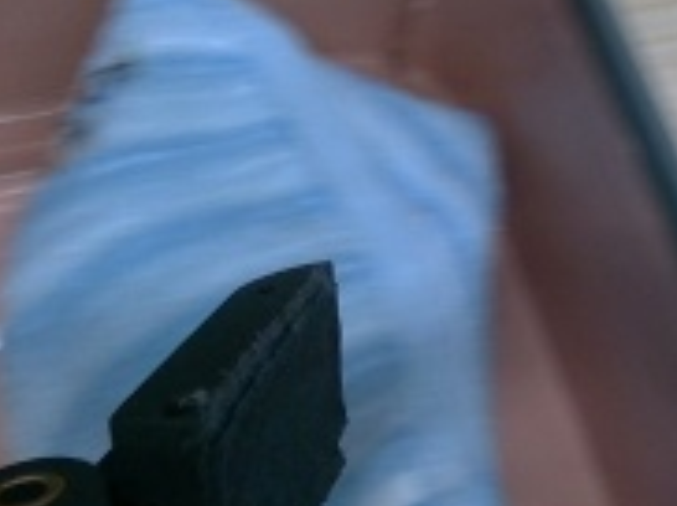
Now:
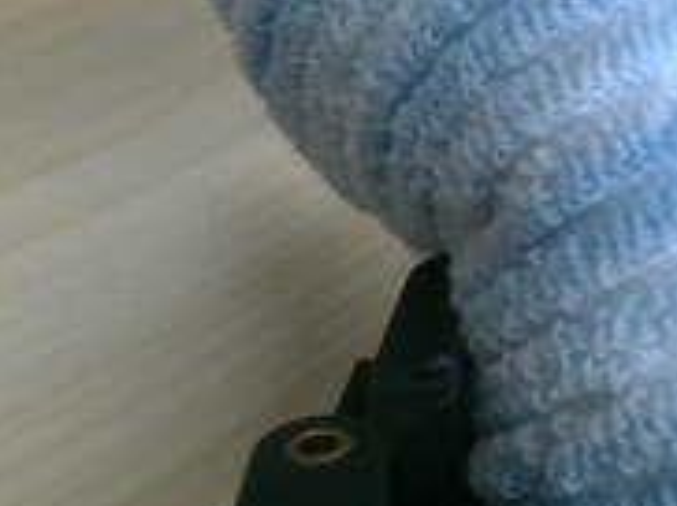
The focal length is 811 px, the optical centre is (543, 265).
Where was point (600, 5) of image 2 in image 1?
out of view
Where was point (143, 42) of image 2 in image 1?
out of view
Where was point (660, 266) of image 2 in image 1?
out of view
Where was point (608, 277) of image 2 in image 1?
out of view
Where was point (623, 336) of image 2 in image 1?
out of view
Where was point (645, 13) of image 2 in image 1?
out of view
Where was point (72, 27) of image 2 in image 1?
out of view
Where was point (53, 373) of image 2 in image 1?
out of view
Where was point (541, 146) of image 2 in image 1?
out of view
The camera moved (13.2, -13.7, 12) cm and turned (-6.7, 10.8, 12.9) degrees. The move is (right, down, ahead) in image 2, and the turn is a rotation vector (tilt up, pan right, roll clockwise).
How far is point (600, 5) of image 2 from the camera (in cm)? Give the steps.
Same point in image 1: out of view, so can't triangulate
Estimated depth ≈ 6.6 cm
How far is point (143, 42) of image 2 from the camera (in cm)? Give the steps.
Same point in image 1: out of view, so can't triangulate
Estimated depth ≈ 21.1 cm
